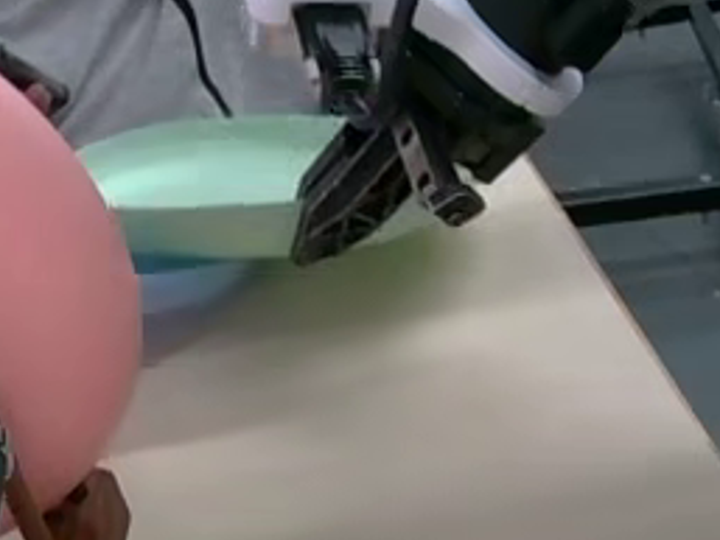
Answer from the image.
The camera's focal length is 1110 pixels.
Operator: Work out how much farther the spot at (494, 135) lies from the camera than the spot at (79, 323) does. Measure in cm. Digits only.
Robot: 7.7
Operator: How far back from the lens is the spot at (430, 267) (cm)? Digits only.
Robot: 48.3
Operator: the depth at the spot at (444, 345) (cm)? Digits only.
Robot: 42.9
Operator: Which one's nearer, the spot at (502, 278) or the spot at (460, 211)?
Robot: spot at (460, 211)
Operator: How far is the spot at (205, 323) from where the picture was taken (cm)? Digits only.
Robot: 47.6
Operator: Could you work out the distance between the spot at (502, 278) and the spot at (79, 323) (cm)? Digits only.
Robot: 21.2
